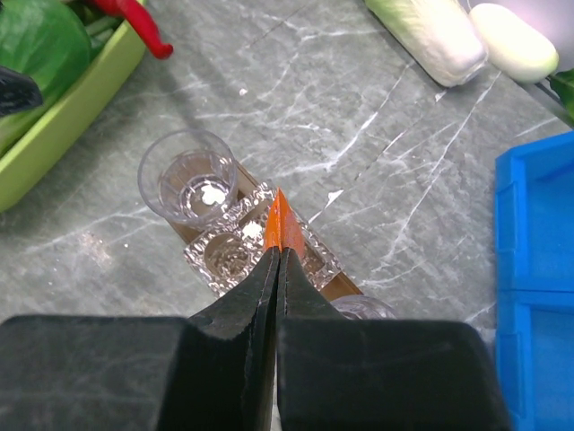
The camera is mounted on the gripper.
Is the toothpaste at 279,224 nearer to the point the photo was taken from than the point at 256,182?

yes

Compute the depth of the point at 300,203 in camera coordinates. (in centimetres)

41.6

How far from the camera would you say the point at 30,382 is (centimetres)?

3.0

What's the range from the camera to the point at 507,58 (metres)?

0.445

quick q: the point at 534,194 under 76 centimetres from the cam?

yes

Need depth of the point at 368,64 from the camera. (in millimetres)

462

